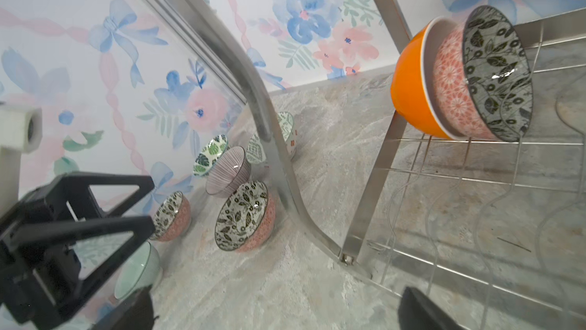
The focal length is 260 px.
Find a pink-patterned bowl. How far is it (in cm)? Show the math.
Pixel: (450, 97)
Endpoints: (444, 39), (470, 137)
Apparent size = √((470 - 444)² + (137 - 39)²) = 101 px
True size ≈ 8.6 cm
Depth = focal length × true size / apparent size = 260 × 8.6 / 101 = 22.1 cm
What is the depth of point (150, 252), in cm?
55.7
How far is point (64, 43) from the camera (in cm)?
60.9
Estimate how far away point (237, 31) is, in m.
0.679
